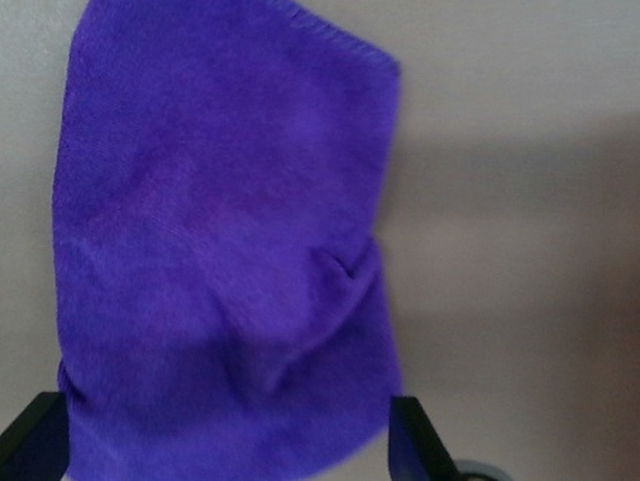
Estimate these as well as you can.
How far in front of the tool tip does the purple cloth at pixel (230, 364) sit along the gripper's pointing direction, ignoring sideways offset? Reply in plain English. In the gripper's forward direction, the gap from the tips to the purple cloth at pixel (230, 364) measures 0.047 meters.
